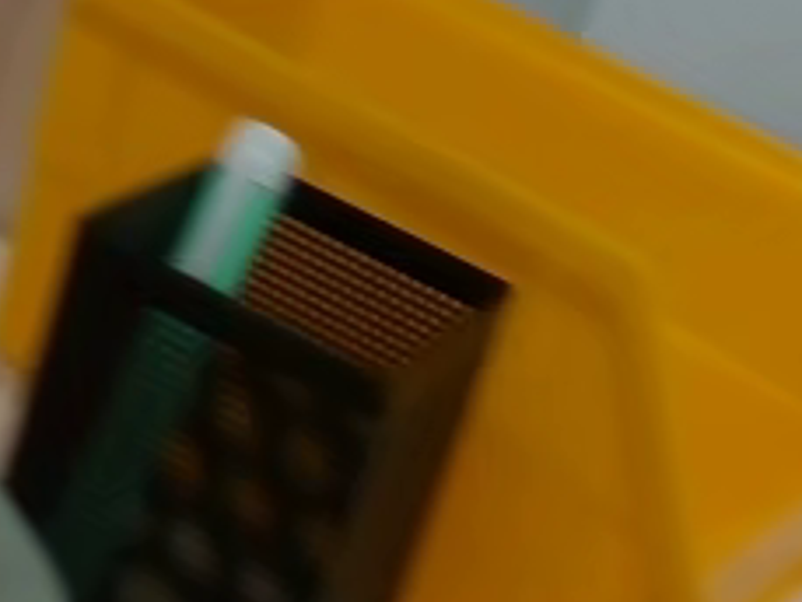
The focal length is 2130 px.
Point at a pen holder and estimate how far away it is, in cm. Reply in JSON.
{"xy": [229, 456], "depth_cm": 40.2}
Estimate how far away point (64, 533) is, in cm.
41.7
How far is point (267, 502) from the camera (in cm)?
40.0
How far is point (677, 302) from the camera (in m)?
0.592
